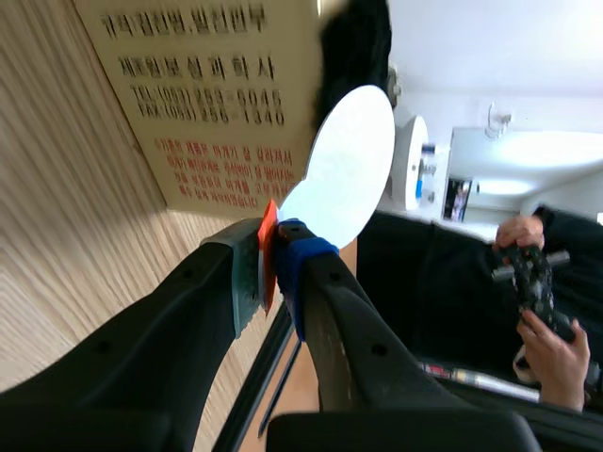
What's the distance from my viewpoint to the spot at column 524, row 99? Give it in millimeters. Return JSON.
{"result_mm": 2138}
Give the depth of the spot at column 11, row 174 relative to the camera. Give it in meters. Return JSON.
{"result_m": 0.135}
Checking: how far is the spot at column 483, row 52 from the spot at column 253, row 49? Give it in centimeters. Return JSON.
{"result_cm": 202.7}
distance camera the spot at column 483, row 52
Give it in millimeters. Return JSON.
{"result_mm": 1780}
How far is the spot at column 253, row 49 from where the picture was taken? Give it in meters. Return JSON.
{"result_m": 0.128}
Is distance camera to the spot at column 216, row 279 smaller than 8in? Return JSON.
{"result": true}
